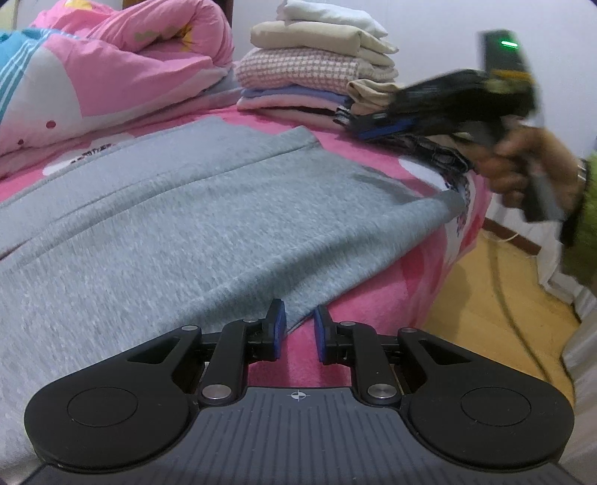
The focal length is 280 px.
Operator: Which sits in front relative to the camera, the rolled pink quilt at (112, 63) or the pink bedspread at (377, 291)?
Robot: Going with the pink bedspread.
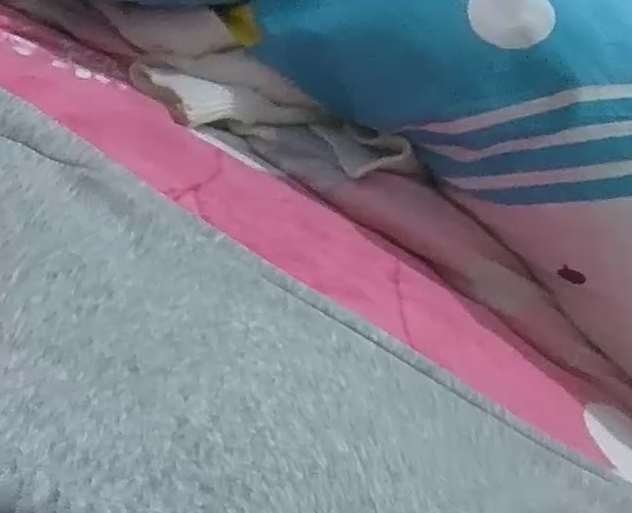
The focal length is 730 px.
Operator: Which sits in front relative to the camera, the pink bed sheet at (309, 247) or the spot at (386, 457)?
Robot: Going with the spot at (386, 457).
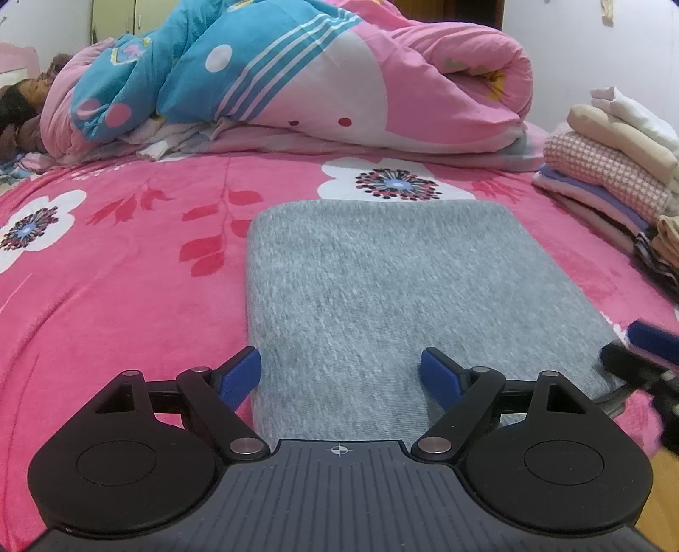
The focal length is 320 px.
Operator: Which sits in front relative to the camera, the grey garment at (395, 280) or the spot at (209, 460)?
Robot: Going with the spot at (209, 460).
